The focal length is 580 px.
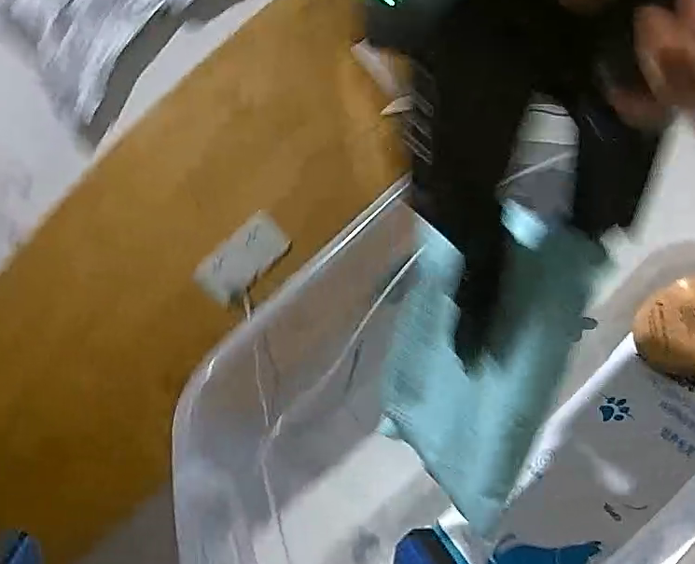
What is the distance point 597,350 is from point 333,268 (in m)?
0.22

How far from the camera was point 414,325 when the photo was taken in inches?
10.41

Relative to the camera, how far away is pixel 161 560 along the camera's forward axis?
0.89 m

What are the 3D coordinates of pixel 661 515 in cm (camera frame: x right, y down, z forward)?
(18.8, 11.8, 27.4)

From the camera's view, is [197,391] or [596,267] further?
[197,391]

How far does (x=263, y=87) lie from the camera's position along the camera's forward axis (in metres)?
0.97

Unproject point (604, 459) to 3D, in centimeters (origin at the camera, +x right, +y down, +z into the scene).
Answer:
(16.9, 10.1, 32.7)

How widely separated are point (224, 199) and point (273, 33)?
0.32 meters

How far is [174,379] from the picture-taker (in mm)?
1038

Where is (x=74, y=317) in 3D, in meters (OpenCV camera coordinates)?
(-0.488, 0.054, 0.947)

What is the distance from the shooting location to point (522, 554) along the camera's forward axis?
0.31m

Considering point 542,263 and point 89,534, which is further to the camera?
point 89,534

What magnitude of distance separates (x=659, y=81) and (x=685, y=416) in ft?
0.82

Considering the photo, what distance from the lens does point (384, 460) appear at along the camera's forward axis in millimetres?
471

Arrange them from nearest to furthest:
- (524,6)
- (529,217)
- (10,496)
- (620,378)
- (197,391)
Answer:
(524,6)
(529,217)
(197,391)
(620,378)
(10,496)

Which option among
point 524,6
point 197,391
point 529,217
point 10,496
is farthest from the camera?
point 10,496

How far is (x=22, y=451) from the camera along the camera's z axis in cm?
96.3

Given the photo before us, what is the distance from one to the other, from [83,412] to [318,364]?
0.84 meters

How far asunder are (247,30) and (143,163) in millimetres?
302

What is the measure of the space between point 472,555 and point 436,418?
0.16 meters

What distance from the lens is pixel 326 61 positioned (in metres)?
0.99

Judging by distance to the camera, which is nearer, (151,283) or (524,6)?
(524,6)

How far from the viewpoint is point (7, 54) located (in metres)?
0.81
